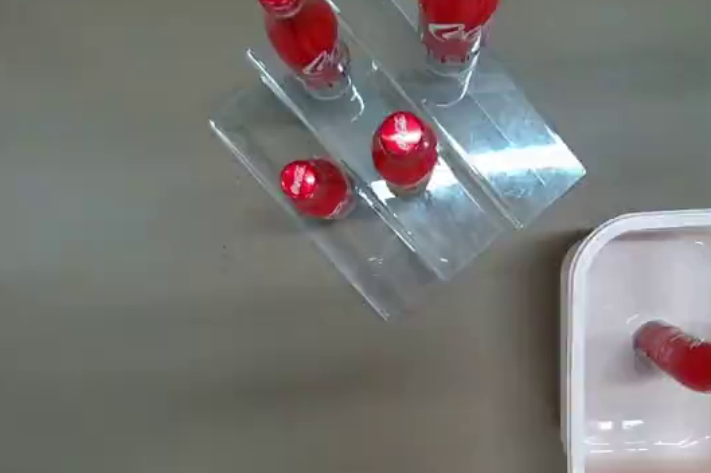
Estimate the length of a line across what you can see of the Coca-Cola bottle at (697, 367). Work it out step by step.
Actual size ≈ 5.0 cm
Edge pixels: (688, 387), (710, 342)
Apparent size = √((710 - 688)² + (387 - 342)²) = 50 px
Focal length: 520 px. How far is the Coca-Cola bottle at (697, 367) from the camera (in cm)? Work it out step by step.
Distance = focal length × actual size / apparent size = 520 × 5.0 / 50 = 52.0 cm
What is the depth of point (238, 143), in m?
0.578
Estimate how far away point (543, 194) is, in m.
0.484
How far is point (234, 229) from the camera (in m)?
0.595
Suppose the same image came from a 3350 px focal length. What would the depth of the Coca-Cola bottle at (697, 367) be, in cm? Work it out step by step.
Distance = focal length × actual size / apparent size = 3350 × 5.0 / 50 = 335.0 cm
